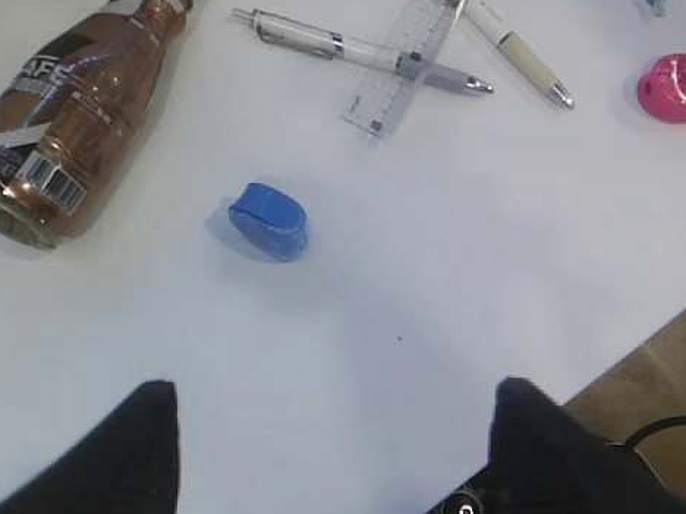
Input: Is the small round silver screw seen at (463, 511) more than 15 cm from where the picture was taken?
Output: Yes.
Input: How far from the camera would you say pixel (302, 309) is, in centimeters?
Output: Roughly 35.1 cm.
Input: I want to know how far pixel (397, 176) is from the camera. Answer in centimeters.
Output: Roughly 38.1 cm.
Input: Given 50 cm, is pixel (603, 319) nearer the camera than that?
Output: Yes.
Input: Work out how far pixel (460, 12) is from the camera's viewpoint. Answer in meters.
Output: Roughly 0.416 m.
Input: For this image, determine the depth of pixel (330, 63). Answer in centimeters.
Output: Roughly 39.8 cm.
